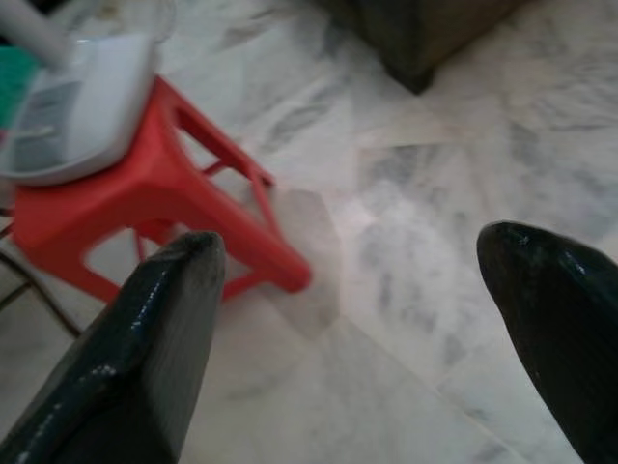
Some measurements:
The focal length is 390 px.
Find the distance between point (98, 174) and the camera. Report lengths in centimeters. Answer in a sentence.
The z-distance from the camera to point (98, 174) is 49.6 cm.
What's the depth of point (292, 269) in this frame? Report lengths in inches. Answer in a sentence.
In camera coordinates, point (292, 269) has a depth of 30.6 in.
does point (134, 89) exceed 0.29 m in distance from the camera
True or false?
true
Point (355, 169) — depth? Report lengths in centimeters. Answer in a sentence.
From where the picture was taken, point (355, 169) is about 90.4 cm away.
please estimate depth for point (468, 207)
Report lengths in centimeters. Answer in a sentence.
In this image, the depth of point (468, 207) is roughly 79.7 cm.
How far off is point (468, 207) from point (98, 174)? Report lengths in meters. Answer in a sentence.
The 3D distance between point (98, 174) and point (468, 207) comes to 0.667 m.
